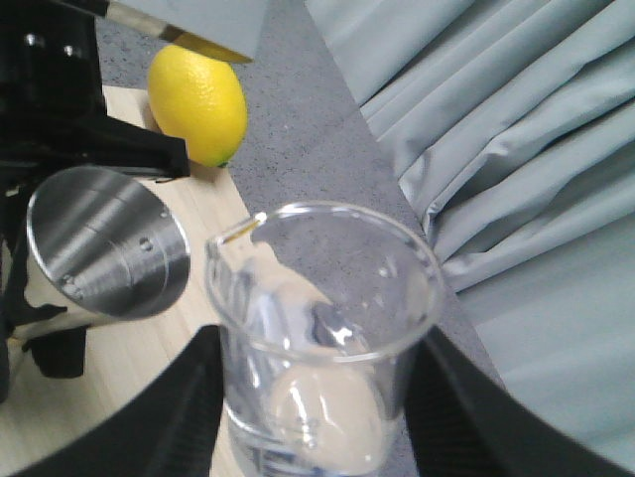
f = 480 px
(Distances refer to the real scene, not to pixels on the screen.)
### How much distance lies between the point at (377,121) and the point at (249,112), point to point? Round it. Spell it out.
Twenty-five centimetres

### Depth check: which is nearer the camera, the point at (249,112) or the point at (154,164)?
The point at (154,164)

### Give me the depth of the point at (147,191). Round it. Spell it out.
Fourteen centimetres

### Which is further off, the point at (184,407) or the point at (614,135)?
The point at (614,135)

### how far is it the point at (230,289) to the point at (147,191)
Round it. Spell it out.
Five centimetres

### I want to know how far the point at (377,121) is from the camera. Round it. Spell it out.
Sixty-seven centimetres

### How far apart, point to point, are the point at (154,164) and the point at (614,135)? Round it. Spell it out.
Forty-seven centimetres

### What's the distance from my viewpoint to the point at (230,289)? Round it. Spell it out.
Twelve centimetres

